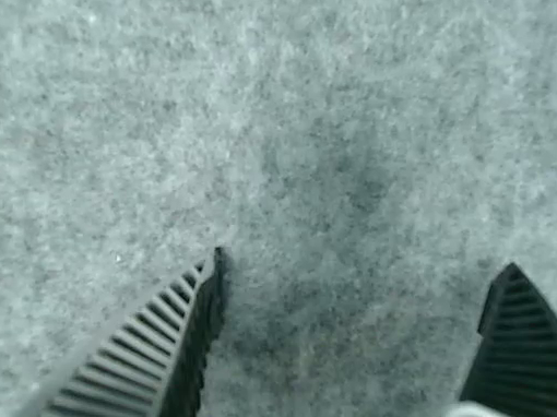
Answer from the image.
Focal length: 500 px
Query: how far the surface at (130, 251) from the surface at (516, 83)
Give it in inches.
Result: 4.4 inches
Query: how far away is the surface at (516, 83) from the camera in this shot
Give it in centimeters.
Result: 13.7 centimeters
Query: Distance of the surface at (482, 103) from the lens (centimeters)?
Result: 13.6 centimeters
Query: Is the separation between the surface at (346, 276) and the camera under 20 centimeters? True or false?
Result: true
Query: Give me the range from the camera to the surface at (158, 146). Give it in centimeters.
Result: 11.3 centimeters
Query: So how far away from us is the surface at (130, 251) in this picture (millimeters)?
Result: 117 millimeters
